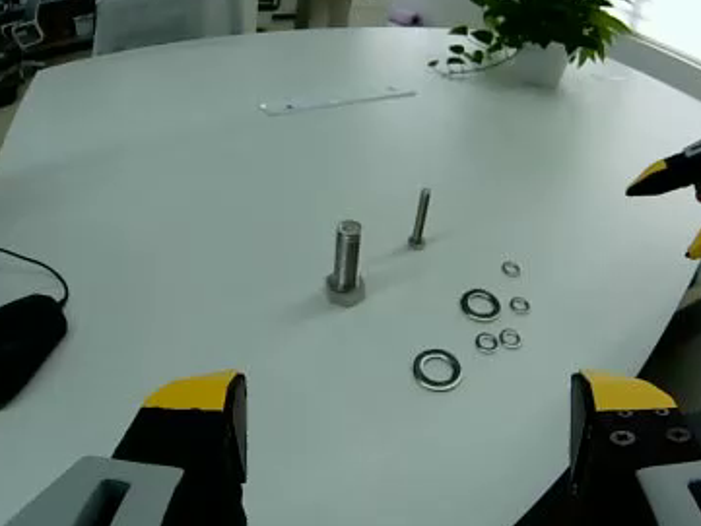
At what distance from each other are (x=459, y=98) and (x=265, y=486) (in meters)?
0.75

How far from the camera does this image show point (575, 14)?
29.54 inches

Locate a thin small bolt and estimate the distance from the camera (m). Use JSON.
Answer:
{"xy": [420, 216], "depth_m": 0.363}

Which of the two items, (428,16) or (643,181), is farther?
(428,16)

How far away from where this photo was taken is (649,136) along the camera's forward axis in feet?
2.43

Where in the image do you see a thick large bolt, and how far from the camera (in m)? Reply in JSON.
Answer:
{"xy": [348, 259], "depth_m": 0.303}

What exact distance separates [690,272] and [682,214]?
0.17 m

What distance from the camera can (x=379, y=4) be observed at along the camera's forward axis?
115.43 inches

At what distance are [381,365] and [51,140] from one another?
589 millimetres

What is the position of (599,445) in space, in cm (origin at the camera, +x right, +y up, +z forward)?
(5.0, -4.1, 7.0)

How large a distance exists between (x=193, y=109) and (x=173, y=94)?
0.326 ft

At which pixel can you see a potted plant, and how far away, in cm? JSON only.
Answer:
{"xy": [542, 16], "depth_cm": 77.1}

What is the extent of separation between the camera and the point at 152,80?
706mm

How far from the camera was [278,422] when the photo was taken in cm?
25.3

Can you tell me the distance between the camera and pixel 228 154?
0.50 metres

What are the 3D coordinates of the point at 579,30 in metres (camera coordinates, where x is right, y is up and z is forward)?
(0.558, 0.559, 0.770)

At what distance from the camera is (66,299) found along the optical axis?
29.8 cm

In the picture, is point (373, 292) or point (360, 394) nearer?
point (360, 394)

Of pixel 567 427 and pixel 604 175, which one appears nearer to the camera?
pixel 567 427

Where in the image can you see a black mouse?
(14, 346)

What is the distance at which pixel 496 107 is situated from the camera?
731 mm
